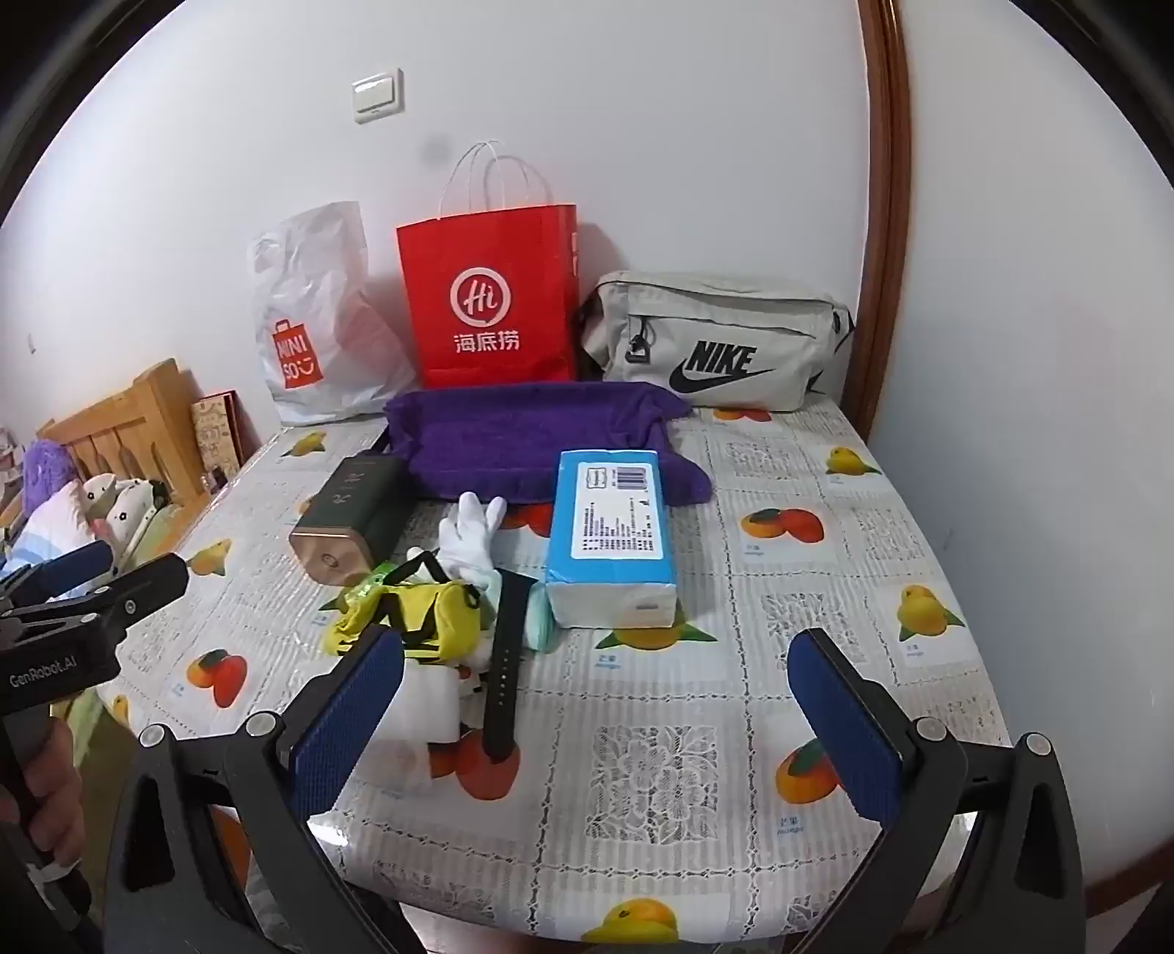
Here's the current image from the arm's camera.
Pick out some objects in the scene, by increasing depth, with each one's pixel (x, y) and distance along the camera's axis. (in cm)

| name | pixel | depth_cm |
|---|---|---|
| black watch strap | [498, 737] | 25.4 |
| yellow pouch | [438, 621] | 26.9 |
| blue and white box | [610, 561] | 30.9 |
| dark green box | [356, 520] | 34.2 |
| white glove | [463, 552] | 36.3 |
| white plastic bag | [325, 352] | 51.8 |
| purple towel | [508, 442] | 53.9 |
| red paper bag | [492, 295] | 55.0 |
| beige Nike bag | [706, 340] | 55.4 |

